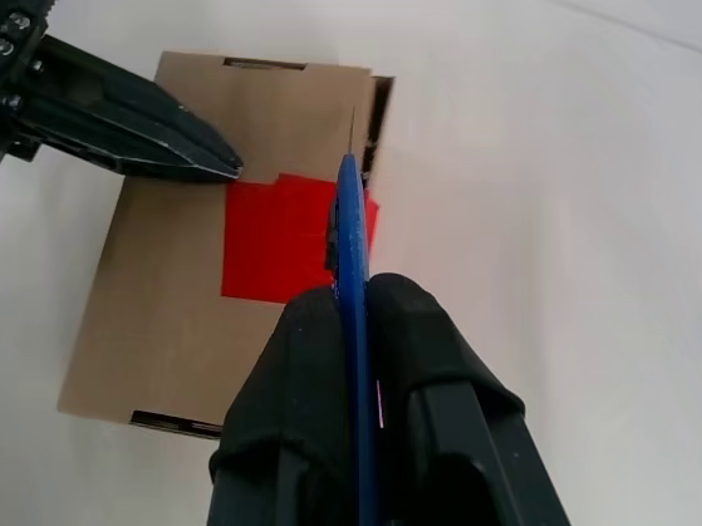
lens-to-point (362, 143) distance - 16.2 centimeters
viewer distance to point (108, 279) - 15.3 centimeters
point (477, 93) camera range - 26.2 centimeters
point (362, 143) distance from point (108, 279) - 9.2 centimeters
distance camera to point (418, 293) - 8.0 centimeters
